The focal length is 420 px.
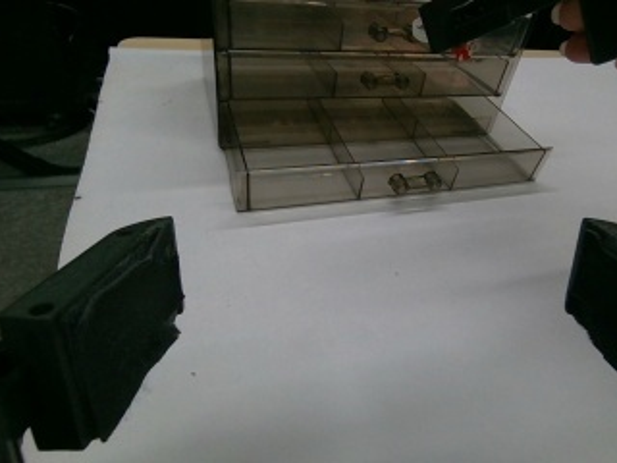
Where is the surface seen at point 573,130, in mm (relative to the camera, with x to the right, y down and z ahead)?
(263, -101, 392)

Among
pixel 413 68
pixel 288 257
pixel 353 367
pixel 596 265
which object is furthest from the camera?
pixel 413 68

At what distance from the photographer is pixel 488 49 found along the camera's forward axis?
30.4 centimetres

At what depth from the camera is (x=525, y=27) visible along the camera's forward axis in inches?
11.91

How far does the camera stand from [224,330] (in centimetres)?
19.8

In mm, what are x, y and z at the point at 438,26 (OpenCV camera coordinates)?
(62, -97, 193)

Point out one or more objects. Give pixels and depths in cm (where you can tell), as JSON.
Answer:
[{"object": "box", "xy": [373, 87], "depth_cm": 30.3}, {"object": "bottom drawer", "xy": [386, 161]}]

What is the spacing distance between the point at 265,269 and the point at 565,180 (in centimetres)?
25.8

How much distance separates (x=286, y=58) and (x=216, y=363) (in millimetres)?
194

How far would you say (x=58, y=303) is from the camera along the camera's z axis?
65 millimetres

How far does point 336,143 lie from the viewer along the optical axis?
1.048 ft

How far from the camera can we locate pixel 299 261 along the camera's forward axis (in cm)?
23.4

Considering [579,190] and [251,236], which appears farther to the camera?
[579,190]

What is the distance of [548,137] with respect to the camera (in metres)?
0.374

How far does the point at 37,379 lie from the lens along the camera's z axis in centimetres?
6.5

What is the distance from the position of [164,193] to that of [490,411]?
8.52 inches

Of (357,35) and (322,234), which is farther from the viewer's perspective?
(357,35)

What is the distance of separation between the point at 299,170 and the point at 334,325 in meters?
0.095
